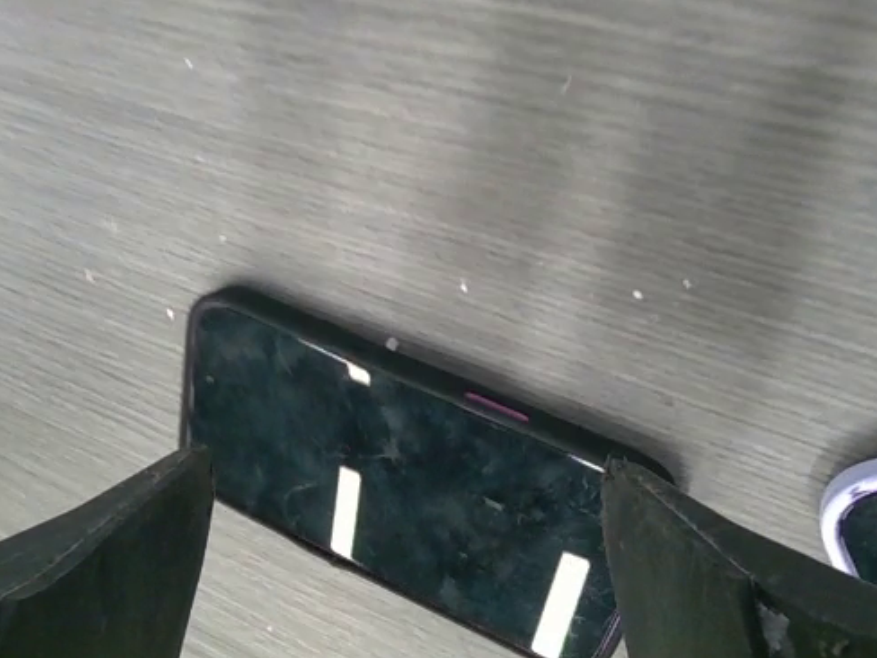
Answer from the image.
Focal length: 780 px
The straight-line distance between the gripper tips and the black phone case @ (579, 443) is 7 centimeters.
